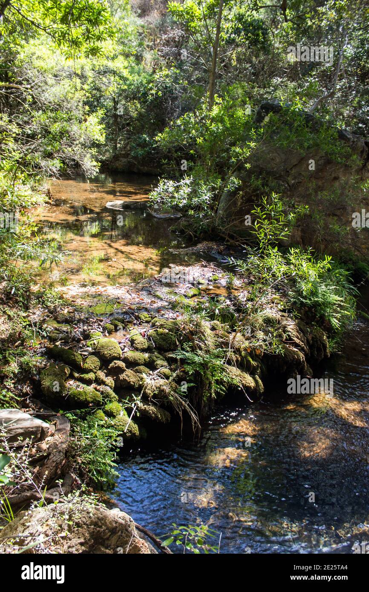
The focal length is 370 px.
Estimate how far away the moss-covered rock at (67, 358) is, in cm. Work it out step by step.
Opposite edges: (47, 347), (82, 365)
Actual size ≈ 46.2 cm
Size in the image = √((82 - 47)² + (365 - 347)²) = 39 px
Distance = focal length × actual size / size in the image = 370 × 46.2 / 39 = 438.3 cm
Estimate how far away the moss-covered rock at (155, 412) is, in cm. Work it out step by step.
Opposite edges: (137, 407), (170, 418)
Actual size ≈ 39.0 cm
Size in the image = √((170 - 137)² + (418 - 407)²) = 35 px
Distance = focal length × actual size / size in the image = 370 × 39.0 / 35 = 412.3 cm
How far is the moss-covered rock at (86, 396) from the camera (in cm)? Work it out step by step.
Opposite edges: (67, 398), (101, 395)
Actual size ≈ 36.2 cm
Size in the image = √((101 - 67)² + (398 - 395)²) = 34 px
Distance = focal length × actual size / size in the image = 370 × 36.2 / 34 = 393.9 cm
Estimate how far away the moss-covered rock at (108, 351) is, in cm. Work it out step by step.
Opposite edges: (95, 350), (121, 350)
Actual size ≈ 32.1 cm
Size in the image = 121 - 95 = 26 px
Distance = focal length × actual size / size in the image = 370 × 32.1 / 26 = 456.8 cm
